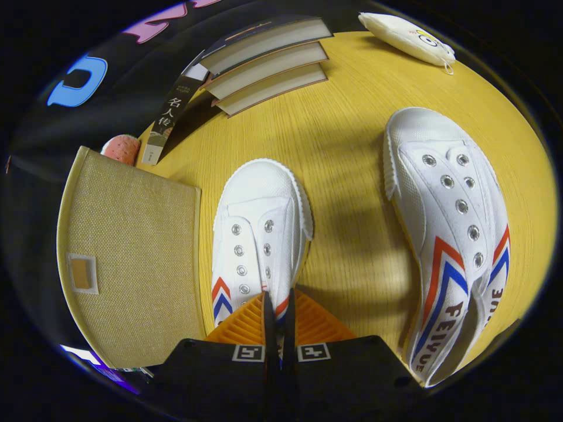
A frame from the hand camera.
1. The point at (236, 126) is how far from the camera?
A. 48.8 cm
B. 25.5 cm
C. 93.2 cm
B
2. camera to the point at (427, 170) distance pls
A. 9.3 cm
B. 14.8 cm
A
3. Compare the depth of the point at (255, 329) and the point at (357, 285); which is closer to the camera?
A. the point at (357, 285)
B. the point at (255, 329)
B
